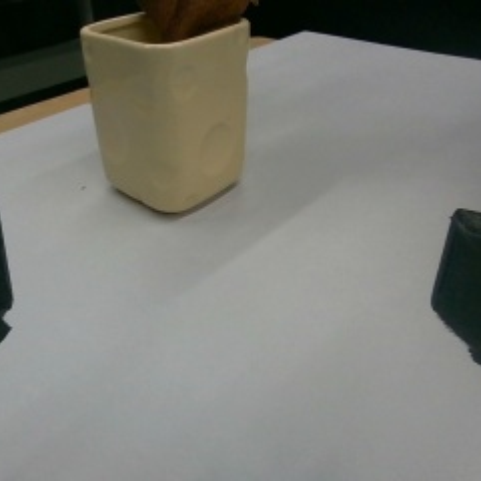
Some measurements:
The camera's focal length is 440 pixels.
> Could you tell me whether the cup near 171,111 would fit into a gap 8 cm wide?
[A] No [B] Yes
[A]
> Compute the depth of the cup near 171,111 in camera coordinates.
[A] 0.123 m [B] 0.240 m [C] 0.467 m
[B]
